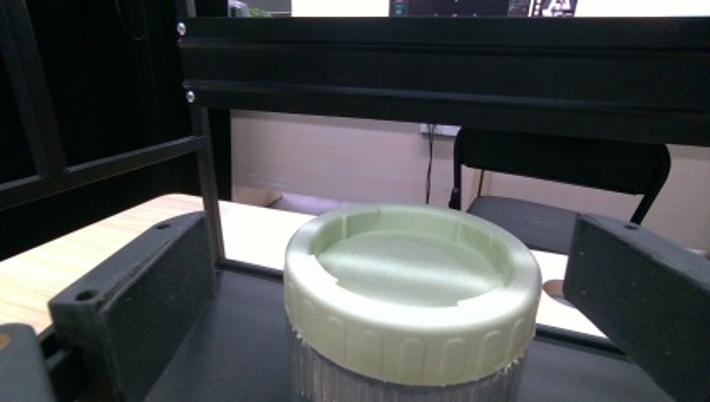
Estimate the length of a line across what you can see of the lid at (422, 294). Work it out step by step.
Real span ≈ 6.8 cm
Opposite edges: (287, 294), (540, 294)
Apparent span = 540 − 287 = 253 px
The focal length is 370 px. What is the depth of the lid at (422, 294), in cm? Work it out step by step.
Distance = focal length × real span ÷ apparent span = 370 × 6.8 ÷ 253 = 9.9 cm
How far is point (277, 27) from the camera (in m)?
0.25
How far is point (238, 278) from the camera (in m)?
0.34
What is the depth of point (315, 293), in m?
0.09
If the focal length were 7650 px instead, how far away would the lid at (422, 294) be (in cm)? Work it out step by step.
Distance = focal length × real span ÷ apparent span = 7650 × 6.8 ÷ 253 = 205.6 cm
